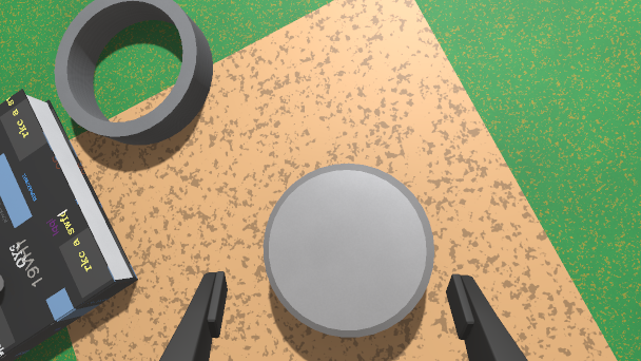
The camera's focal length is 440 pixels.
From the lens, the spot at pixel (98, 155) is about 28 centimeters away.
From the lens, the can at (348, 250) is about 21 centimeters away.
From the lens, the spot at pixel (563, 118) is about 24 centimeters away.
From the lens, the spot at pixel (247, 82) is about 27 centimeters away.
From the lens, the spot at pixel (236, 137) is about 27 centimeters away.
From the lens, the spot at pixel (633, 120) is about 23 centimeters away.
